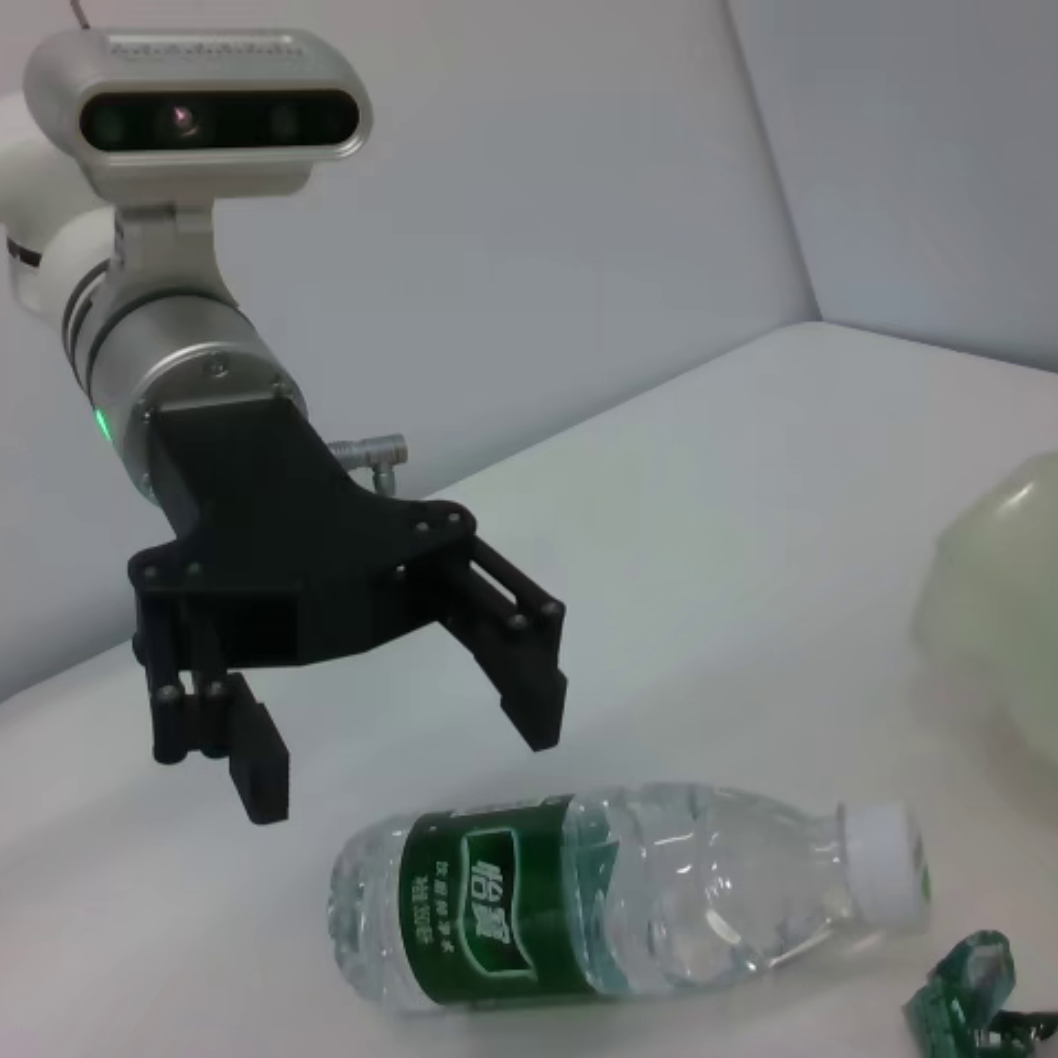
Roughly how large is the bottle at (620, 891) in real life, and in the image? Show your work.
Actual size ≈ 17.9 cm
Edges: (330, 914), (923, 869)
Size in the image = √((923 - 330)² + (914 - 869)²) = 595 px
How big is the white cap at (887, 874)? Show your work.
Actual size ≈ 3.2 cm
Edges: (881, 806), (892, 927)
Size in the image = √((892 - 881)² + (927 - 806)²) = 121 px
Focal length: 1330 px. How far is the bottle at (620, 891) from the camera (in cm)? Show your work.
Distance = focal length × actual size / size in the image = 1330 × 17.9 / 595 = 40.0 cm
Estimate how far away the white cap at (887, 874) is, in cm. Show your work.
Distance = focal length × actual size / size in the image = 1330 × 3.2 / 121 = 35.2 cm
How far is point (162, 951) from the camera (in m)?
0.52
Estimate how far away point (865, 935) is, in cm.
39.4
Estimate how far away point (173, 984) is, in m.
0.49
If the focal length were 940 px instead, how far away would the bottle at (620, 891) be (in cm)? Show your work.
Distance = focal length × actual size / size in the image = 940 × 17.9 / 595 = 28.3 cm
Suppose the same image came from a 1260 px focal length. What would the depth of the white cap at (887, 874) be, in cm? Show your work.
Distance = focal length × actual size / size in the image = 1260 × 3.2 / 121 = 33.3 cm
